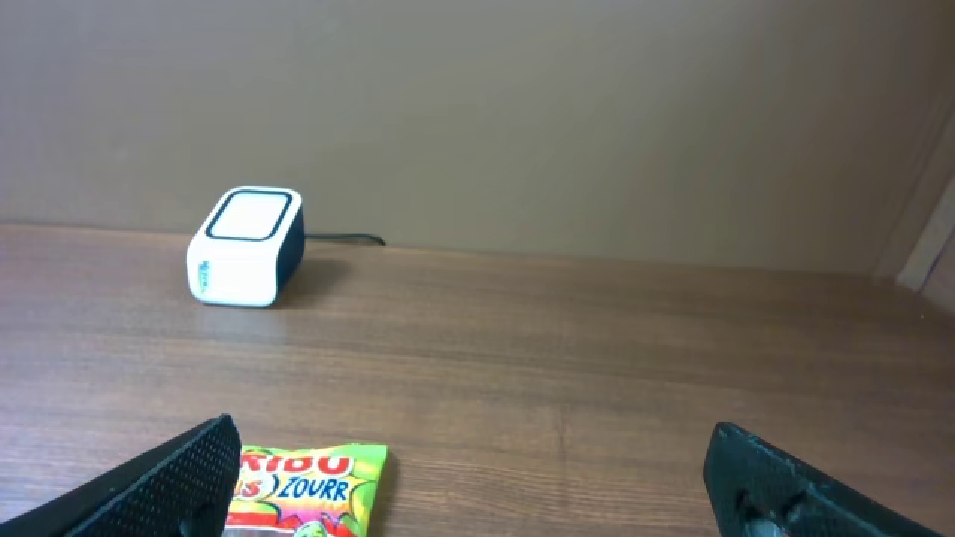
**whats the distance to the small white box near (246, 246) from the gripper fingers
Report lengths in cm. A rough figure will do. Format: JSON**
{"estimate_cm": 44}

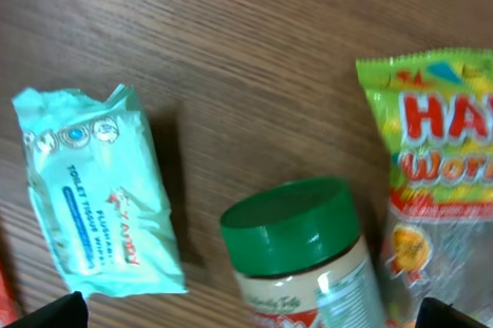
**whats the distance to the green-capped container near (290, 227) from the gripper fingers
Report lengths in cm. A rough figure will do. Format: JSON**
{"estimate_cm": 5}

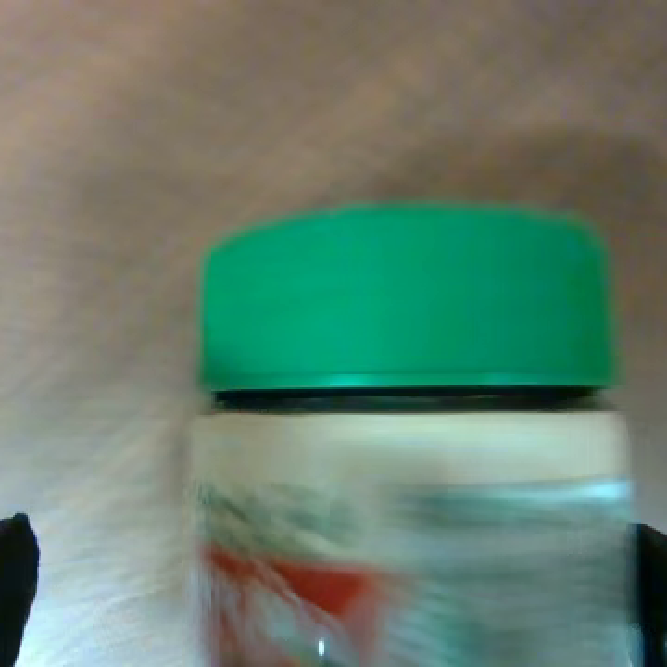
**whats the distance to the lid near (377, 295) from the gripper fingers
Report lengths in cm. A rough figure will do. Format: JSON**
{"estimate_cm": 4}

